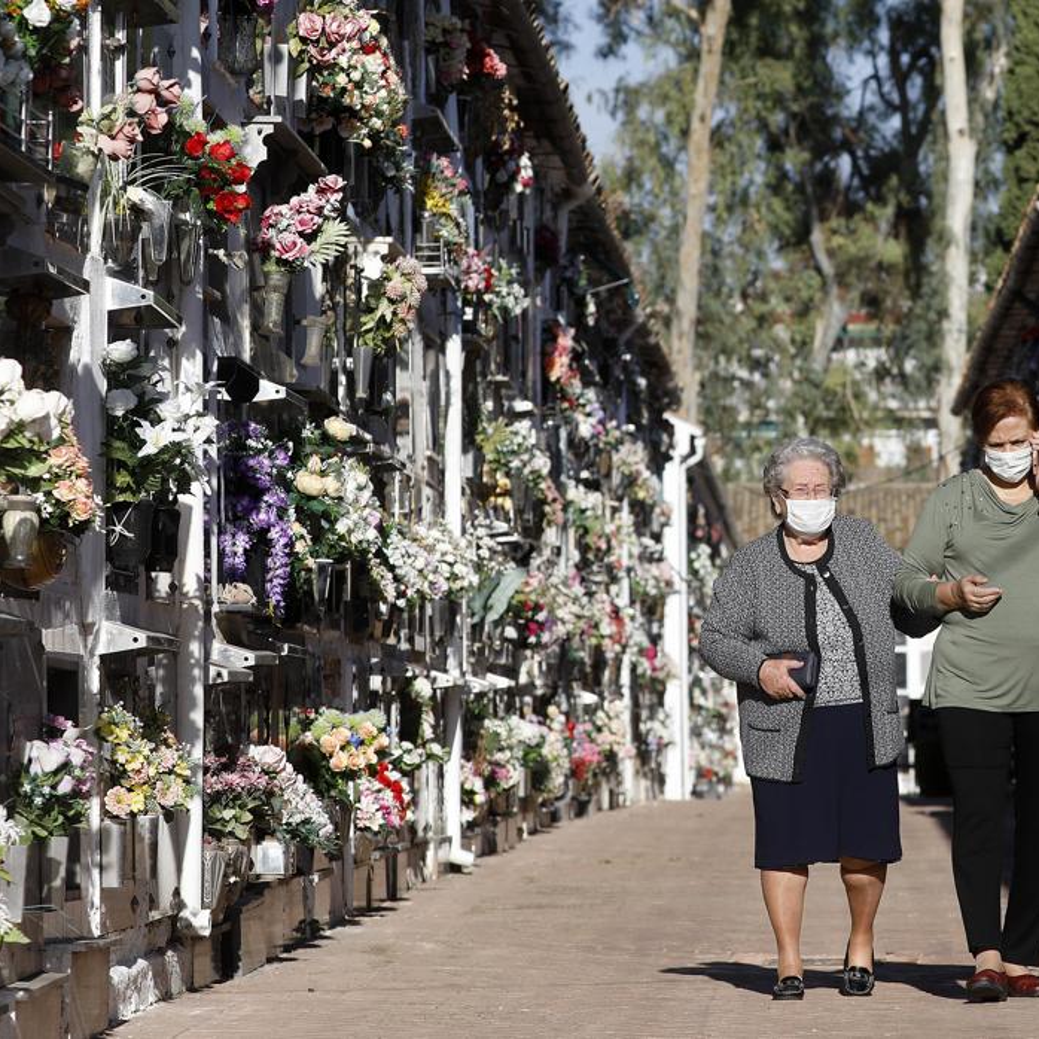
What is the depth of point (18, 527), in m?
11.26
